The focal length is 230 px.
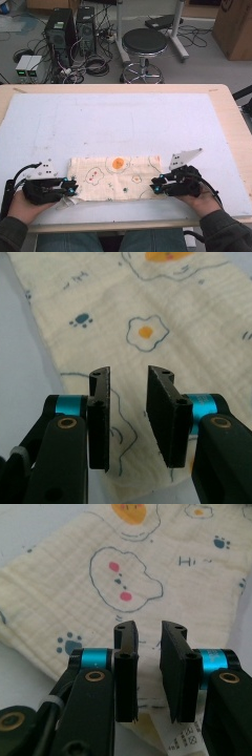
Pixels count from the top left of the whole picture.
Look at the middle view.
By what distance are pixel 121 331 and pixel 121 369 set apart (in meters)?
0.032

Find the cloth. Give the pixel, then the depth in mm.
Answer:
[198, 319], 156 mm

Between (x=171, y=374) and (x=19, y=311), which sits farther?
(x=19, y=311)

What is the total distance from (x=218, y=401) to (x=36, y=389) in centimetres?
11.2

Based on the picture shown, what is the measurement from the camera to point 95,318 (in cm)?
16.8

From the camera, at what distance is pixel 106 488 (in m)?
0.112

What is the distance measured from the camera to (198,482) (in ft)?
0.223

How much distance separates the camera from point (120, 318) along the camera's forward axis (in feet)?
0.541

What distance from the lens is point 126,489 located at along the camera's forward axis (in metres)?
0.111

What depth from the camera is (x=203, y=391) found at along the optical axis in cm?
13.1

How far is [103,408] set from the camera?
0.072m

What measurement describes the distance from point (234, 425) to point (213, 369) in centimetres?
7.5

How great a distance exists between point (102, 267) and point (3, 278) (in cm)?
9.9

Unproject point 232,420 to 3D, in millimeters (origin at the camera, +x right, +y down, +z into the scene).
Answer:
(31, 12, 70)

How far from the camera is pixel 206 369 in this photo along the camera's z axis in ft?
0.451

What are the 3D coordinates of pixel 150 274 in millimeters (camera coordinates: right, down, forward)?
(19, -82, 184)

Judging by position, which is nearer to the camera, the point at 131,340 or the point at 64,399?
the point at 64,399
